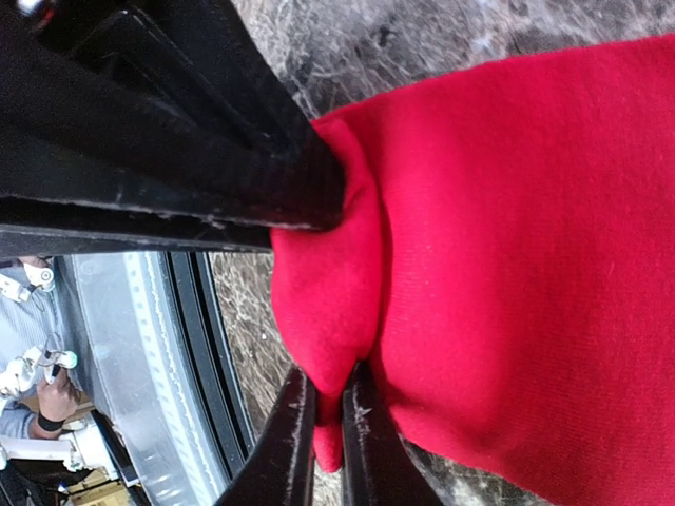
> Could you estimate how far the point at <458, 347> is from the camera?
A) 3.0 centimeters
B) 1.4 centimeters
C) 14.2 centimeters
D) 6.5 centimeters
D
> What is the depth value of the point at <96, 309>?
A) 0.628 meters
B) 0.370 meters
B
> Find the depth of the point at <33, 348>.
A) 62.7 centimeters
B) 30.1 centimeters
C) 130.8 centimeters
A
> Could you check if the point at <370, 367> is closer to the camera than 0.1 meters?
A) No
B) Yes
B
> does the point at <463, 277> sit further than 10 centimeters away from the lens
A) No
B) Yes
A
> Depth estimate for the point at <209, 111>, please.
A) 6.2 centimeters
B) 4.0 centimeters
A
